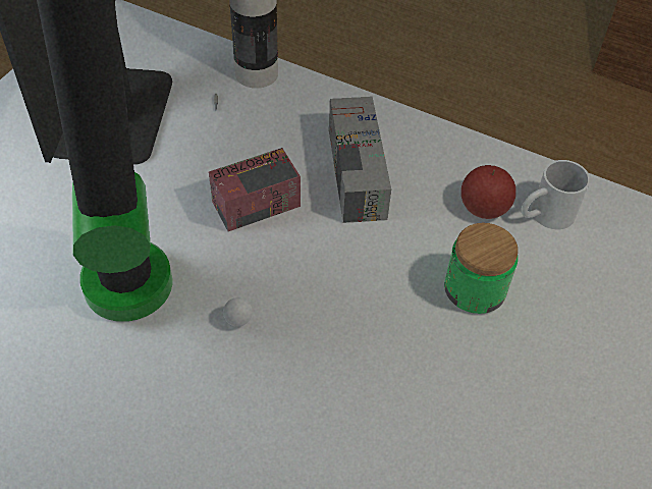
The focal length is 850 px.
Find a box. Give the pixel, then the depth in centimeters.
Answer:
(359,160), 126.9 centimeters

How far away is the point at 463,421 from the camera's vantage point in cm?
108.9

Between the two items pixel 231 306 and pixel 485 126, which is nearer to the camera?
pixel 231 306

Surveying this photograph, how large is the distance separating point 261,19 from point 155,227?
379 millimetres

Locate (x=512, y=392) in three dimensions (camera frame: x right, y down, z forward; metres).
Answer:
(0.246, 0.195, 1.116)

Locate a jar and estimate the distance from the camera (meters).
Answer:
[481,268], 1.112 meters

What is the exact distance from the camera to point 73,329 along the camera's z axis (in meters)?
1.158

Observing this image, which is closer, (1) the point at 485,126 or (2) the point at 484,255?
(2) the point at 484,255

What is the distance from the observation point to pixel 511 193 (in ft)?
4.115

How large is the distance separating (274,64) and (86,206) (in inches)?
21.37

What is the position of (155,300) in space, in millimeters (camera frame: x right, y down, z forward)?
(-234, 76, 1159)

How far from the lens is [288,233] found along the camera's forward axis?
127.1 centimetres

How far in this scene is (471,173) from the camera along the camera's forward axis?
127.0cm

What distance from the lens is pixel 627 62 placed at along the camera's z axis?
8.086ft

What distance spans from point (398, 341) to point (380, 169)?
0.264 m

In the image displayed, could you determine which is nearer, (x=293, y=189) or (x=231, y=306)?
(x=231, y=306)

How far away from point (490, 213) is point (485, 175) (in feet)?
0.185

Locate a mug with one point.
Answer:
(554, 201)

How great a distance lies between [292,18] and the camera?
8.769 ft

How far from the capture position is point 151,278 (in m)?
1.171
